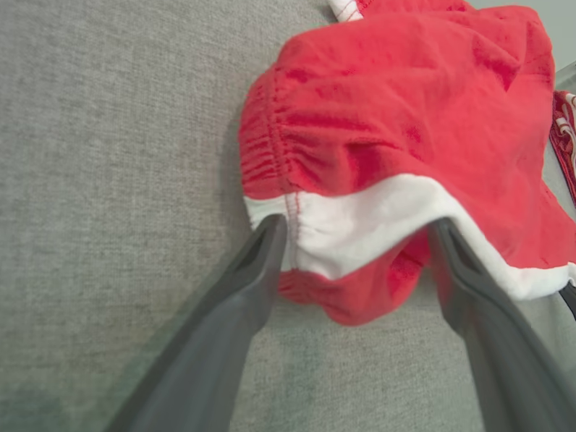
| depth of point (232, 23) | 14.4 centimetres |
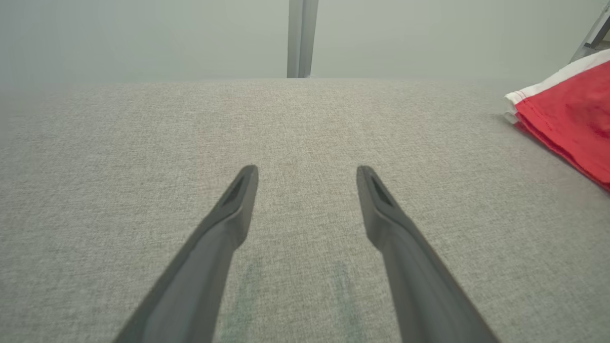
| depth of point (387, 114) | 26.7 centimetres |
